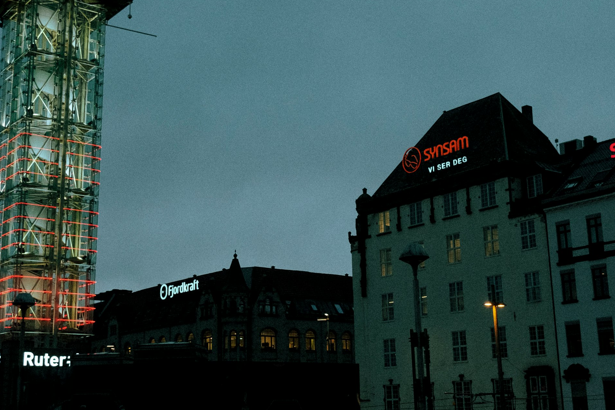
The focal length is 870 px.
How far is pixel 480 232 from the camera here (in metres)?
59.6

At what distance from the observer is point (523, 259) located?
5677cm

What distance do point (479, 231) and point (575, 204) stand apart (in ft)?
25.1

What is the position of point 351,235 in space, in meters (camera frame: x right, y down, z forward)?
(3.59, 2.41, 69.86)

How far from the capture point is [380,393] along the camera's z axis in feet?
213

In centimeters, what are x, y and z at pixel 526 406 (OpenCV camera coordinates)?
(1370, 1259, 5488)

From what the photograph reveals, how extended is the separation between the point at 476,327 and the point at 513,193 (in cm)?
930

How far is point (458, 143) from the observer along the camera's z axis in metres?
62.2

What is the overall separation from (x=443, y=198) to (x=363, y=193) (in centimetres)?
911

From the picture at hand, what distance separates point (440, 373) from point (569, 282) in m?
11.7

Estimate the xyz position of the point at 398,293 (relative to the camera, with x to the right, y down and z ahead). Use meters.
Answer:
(6.77, 6.54, 64.78)

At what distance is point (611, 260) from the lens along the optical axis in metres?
51.7

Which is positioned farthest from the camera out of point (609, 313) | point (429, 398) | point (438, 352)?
point (438, 352)

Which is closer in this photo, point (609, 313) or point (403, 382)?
point (609, 313)

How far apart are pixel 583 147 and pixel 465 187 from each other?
29.0 ft

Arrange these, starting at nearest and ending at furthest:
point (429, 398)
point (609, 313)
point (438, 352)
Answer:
point (429, 398)
point (609, 313)
point (438, 352)

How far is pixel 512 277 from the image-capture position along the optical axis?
5721cm

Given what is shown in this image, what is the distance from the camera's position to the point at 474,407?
57389mm

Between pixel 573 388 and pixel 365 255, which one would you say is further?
pixel 365 255

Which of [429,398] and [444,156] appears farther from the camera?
[444,156]

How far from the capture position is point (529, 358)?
182 ft

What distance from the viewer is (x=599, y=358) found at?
51225 mm

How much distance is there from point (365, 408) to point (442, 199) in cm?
1685
